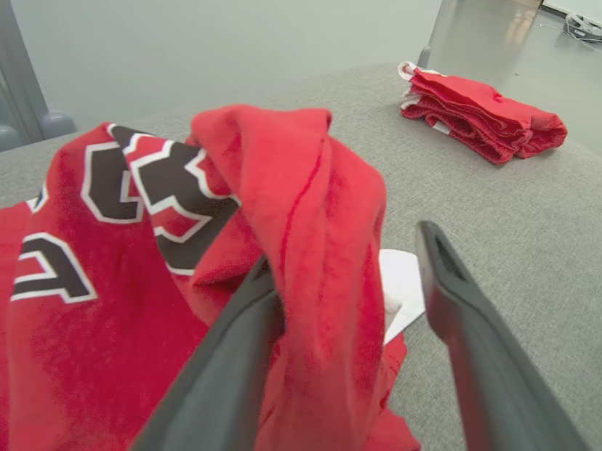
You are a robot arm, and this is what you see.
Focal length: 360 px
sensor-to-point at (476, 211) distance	285 millimetres
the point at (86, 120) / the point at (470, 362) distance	668 millimetres
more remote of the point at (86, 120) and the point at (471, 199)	the point at (86, 120)
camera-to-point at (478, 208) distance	290 millimetres
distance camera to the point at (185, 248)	133 millimetres
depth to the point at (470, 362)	66 millimetres
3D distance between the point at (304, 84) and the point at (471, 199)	256 millimetres
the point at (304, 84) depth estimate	441 millimetres
